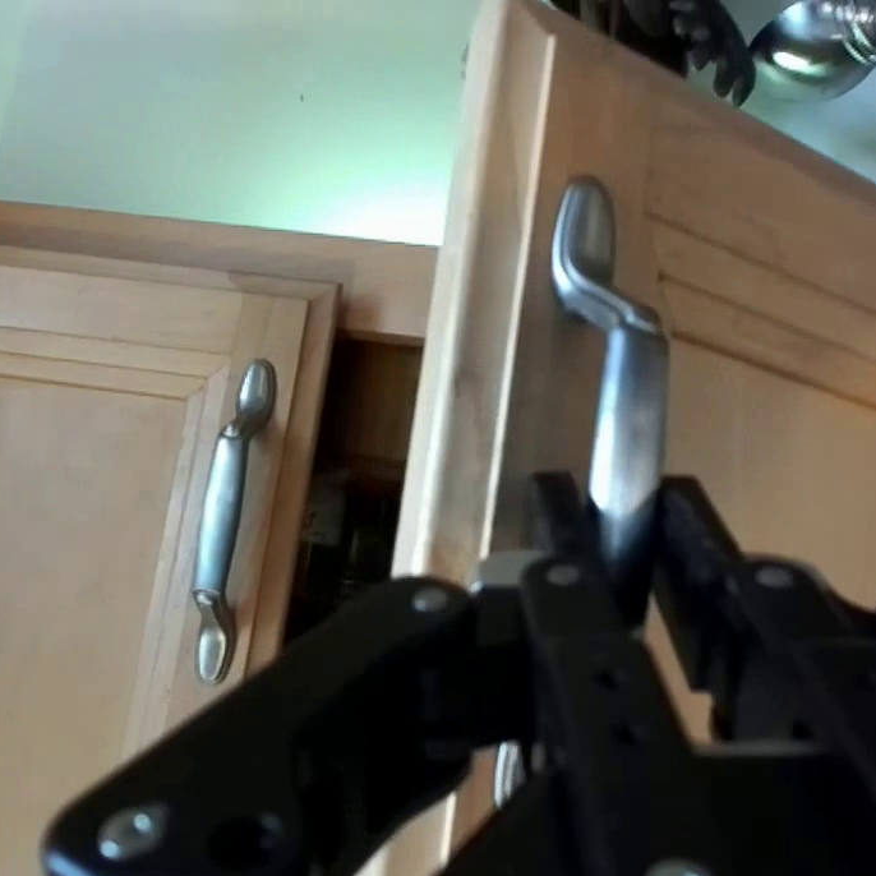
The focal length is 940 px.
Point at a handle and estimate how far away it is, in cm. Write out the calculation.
Pixel: (256, 397)
Edge pixels: (200, 679), (254, 361)
Span in pixels = √((254 - 200)² + (679 - 361)²) = 323 px
Physical span ≈ 12.2 cm
Distance from the camera = focal length × physical span / span in pixels = 940 × 12.2 / 323 = 35.5 cm
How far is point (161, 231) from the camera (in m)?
0.41
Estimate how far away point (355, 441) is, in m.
0.39
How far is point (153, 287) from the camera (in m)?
0.38
